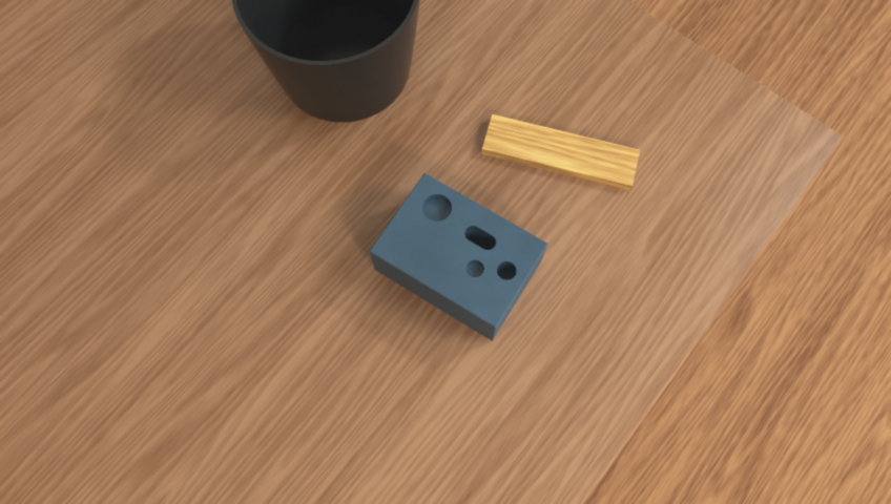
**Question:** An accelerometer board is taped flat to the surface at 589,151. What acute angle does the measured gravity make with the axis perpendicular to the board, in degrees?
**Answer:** 0

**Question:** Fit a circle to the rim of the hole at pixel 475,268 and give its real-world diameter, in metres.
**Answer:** 0.012

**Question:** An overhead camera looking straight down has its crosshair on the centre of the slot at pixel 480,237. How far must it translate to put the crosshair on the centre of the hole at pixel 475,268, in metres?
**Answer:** 0.022

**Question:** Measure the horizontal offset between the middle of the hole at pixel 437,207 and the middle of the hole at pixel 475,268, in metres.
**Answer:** 0.051

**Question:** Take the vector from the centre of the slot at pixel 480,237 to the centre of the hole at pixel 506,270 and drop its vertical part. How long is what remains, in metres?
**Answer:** 0.029

